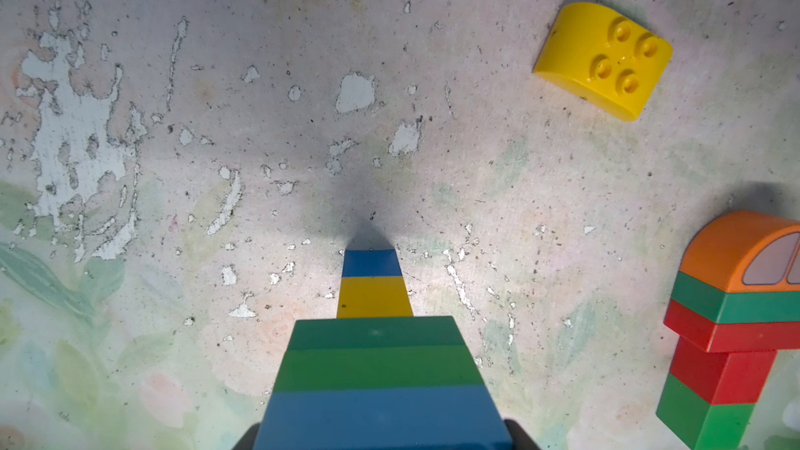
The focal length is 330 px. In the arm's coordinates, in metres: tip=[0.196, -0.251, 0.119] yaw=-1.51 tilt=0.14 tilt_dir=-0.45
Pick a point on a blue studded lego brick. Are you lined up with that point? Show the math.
Blue studded lego brick: pixel (365, 263)
Spot straight below the gripper: (370, 260)
Offset right in the image ≈ -0.004 m
Offset up in the image ≈ 0.005 m
Image right, in the arm's axes = (cos(yaw), sin(yaw)) = (cos(-1.51), sin(-1.51)) = (0.061, -0.998)
Image up, in the arm's axes = (-sin(yaw), cos(yaw)) = (0.998, 0.061)
Move = offset right * image right + offset up * image up = -0.004 * (0.061, -0.998) + 0.005 * (0.998, 0.061) = (0.005, 0.004) m
Goal = tip + move = (0.196, -0.251) + (0.005, 0.004) = (0.201, -0.247) m
Length of the move = sqrt(0.005^2 + 0.004^2) = 0.006 m
Lined up (within 0.02 m)? 0.006 < 0.02, so yes
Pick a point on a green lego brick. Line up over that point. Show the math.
Green lego brick: pixel (710, 428)
Spot straight below the gripper: (370, 260)
Offset right in the image ≈ 0.221 m
Offset up in the image ≈ -0.105 m
Image right, in the arm's axes = (cos(yaw), sin(yaw)) = (cos(-1.51), sin(-1.51)) = (0.061, -0.998)
Image up, in the arm's axes = (-sin(yaw), cos(yaw)) = (0.998, 0.061)
Move = offset right * image right + offset up * image up = 0.221 * (0.061, -0.998) + (-0.105) * (0.998, 0.061) = (-0.091, -0.227) m
Goal = tip + move = (0.196, -0.251) + (-0.091, -0.227) = (0.105, -0.478) m
Length of the move = sqrt((-0.091)^2 + (-0.227)^2) = 0.245 m
Already lined up (within 0.02 m)? 0.245 >= 0.02, so no
